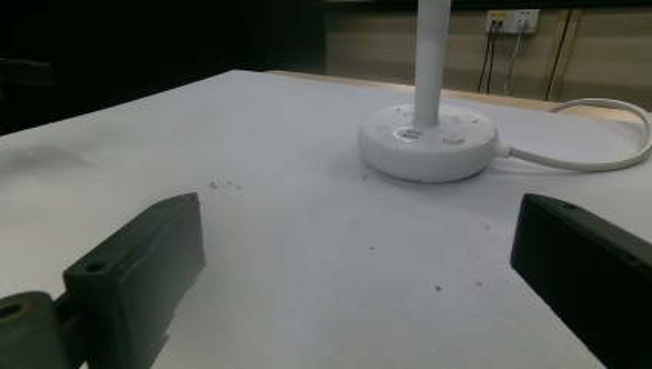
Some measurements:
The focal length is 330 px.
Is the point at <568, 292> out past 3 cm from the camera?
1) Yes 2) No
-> 1)
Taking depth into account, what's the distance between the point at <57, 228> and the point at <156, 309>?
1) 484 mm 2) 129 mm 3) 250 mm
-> 3)
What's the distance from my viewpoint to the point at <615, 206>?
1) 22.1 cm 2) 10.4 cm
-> 1)
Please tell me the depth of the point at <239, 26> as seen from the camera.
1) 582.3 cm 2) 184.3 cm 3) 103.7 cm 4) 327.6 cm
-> 3)
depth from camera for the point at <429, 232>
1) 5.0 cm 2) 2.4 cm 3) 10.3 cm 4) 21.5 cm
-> 4)
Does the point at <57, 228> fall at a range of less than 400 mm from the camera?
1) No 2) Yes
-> 2)
